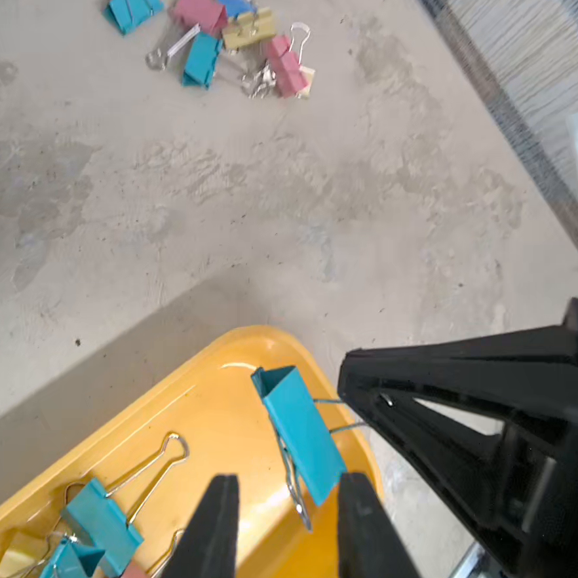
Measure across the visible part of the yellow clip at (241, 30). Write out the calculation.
Physical size ≈ 5.4 cm
Endpoints: (221, 37), (275, 20)
Size in pixels = √((275 - 221)² + (37 - 20)²) = 57 px
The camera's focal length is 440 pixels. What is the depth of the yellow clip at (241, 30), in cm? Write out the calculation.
Distance = focal length · physical size / size in pixels = 440 · 5.4 / 57 = 41.7 cm
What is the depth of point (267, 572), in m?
0.309
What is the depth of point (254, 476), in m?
0.331
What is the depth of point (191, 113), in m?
0.402
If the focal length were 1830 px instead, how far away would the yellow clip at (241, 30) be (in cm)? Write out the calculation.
Distance = focal length · physical size / size in pixels = 1830 · 5.4 / 57 = 173.4 cm
